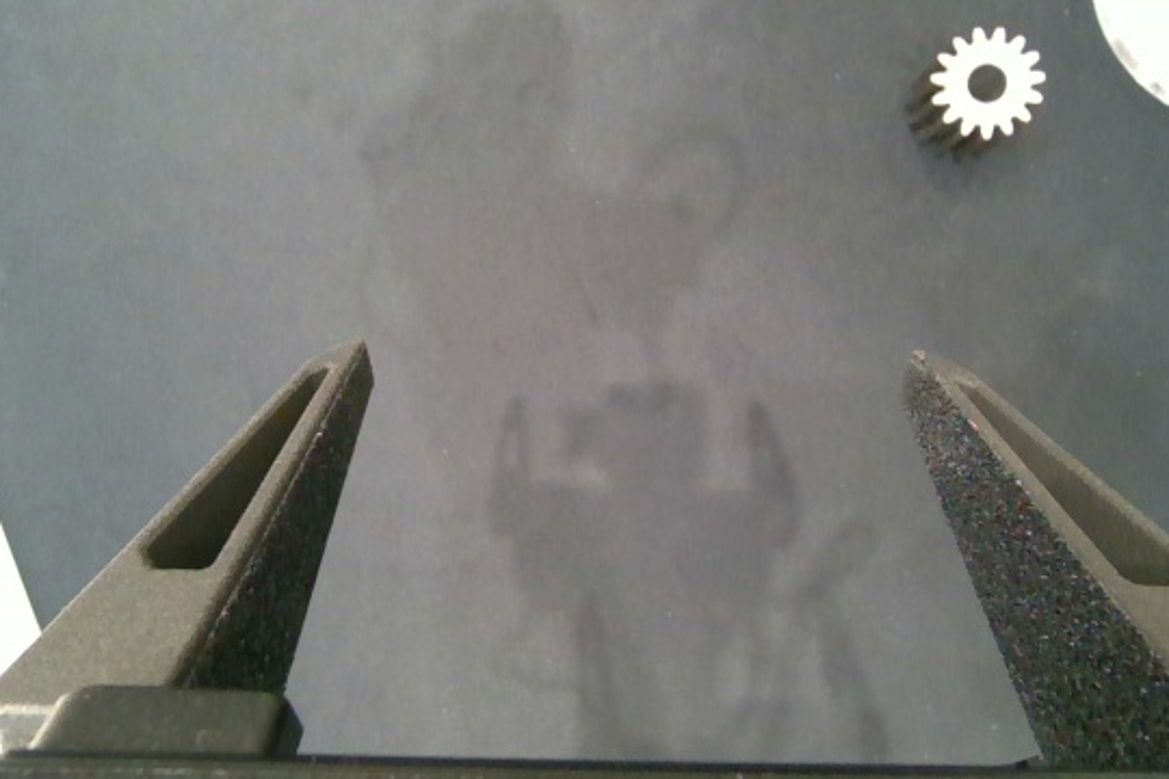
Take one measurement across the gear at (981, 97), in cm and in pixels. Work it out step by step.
True size ≈ 3.9 cm
Edge pixels: (937, 58), (1013, 125)
Size in the image = √((1013 − 937)² + (125 − 58)²) = 101 px
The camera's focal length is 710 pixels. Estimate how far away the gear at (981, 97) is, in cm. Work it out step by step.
Depth = focal length × true size ÷ size in the image = 710 × 3.9 ÷ 101 = 27.4 cm
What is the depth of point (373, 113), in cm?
30.9
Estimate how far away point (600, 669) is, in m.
0.311
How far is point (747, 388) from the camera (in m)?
0.304
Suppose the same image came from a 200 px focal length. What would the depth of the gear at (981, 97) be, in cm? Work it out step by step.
Depth = focal length × true size ÷ size in the image = 200 × 3.9 ÷ 101 = 7.7 cm
